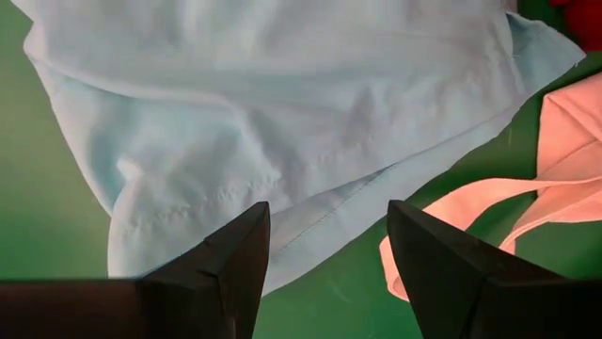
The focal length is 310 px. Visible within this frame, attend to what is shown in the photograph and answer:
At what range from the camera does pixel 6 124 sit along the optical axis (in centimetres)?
23.0

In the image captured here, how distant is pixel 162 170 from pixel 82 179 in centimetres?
8.0

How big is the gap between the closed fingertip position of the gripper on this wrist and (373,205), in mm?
115

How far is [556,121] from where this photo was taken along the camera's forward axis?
191mm

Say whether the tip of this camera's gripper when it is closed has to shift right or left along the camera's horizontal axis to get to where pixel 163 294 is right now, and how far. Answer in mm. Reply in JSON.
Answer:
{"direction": "left", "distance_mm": 28}

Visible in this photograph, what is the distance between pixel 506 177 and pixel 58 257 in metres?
0.357

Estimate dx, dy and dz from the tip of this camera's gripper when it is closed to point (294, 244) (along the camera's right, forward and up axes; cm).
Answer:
(-1.5, 11.8, -3.6)

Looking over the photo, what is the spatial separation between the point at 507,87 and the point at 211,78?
0.618 ft

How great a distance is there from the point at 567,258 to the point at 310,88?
0.714 ft

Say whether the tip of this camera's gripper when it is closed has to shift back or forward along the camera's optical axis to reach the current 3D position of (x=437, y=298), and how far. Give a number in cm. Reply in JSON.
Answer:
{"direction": "back", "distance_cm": 3.2}

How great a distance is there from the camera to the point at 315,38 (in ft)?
0.612

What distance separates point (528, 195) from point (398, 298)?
11.9 centimetres

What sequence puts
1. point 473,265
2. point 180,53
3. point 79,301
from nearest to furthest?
point 79,301 < point 473,265 < point 180,53

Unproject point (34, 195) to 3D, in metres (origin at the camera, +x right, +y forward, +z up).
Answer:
(-0.216, 0.243, -0.020)

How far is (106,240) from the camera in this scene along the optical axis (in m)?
0.247

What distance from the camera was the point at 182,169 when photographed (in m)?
0.210

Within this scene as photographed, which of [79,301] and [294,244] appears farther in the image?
[294,244]

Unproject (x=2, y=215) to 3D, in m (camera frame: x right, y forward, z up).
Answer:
(-0.248, 0.250, -0.037)

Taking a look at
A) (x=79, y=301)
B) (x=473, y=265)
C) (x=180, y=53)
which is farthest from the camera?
(x=180, y=53)

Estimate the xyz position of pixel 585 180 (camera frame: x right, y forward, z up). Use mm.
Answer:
(173, 183, -6)

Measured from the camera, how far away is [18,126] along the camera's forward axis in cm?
23.0

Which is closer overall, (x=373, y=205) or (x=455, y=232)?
(x=455, y=232)

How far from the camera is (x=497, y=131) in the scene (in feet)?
0.649

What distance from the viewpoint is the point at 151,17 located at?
7.34 inches

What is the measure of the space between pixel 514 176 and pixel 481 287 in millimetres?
183

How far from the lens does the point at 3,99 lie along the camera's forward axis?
226 mm

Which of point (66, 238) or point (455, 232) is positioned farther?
point (66, 238)
